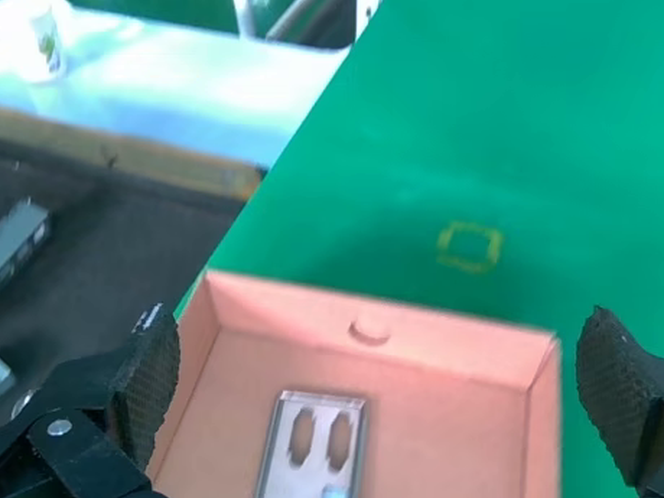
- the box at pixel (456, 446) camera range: 0.32 m.
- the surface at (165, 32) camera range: 0.85 m.
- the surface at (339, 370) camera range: 0.35 m.
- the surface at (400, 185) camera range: 0.45 m.
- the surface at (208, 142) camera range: 0.70 m.
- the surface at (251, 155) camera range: 0.68 m.
